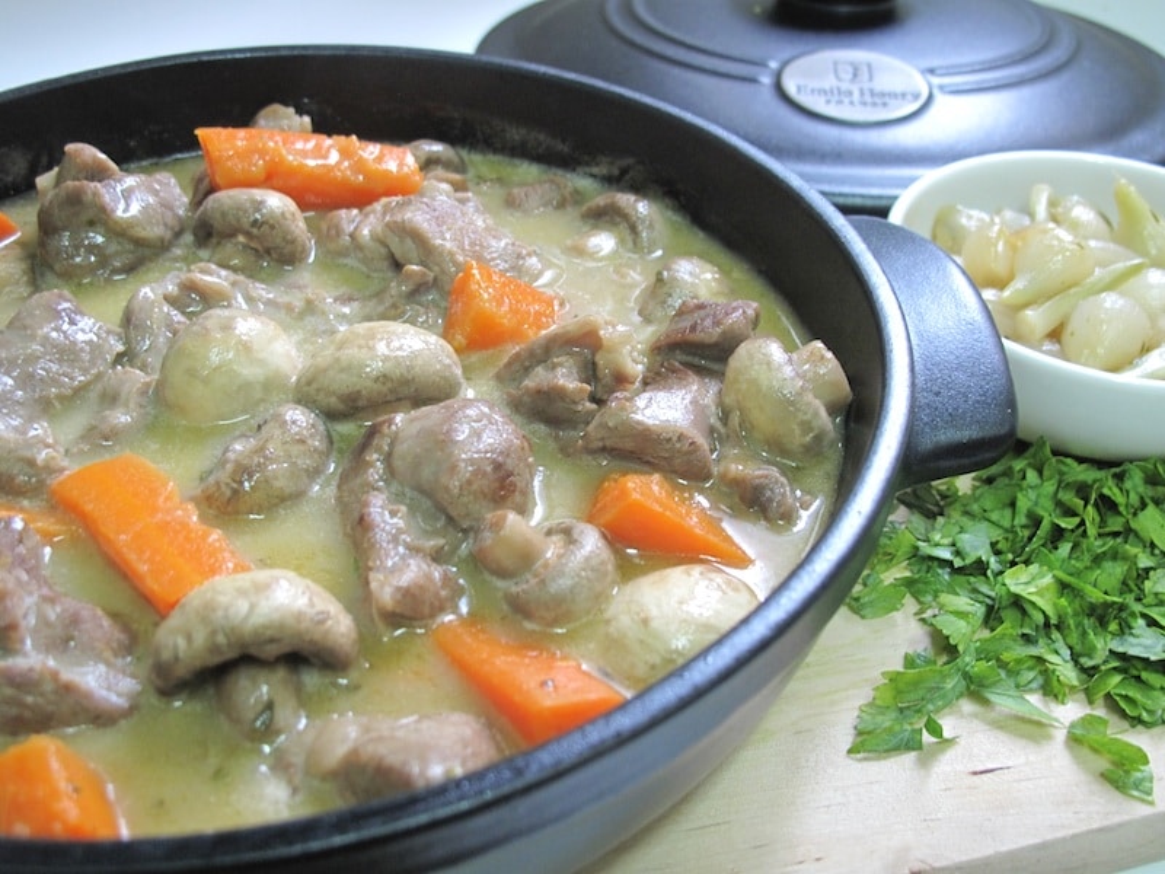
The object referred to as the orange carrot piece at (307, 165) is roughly 5.6 centimetres long.
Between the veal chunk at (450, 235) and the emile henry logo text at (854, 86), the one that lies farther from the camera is the emile henry logo text.
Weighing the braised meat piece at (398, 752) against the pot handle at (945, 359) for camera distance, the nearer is the braised meat piece.
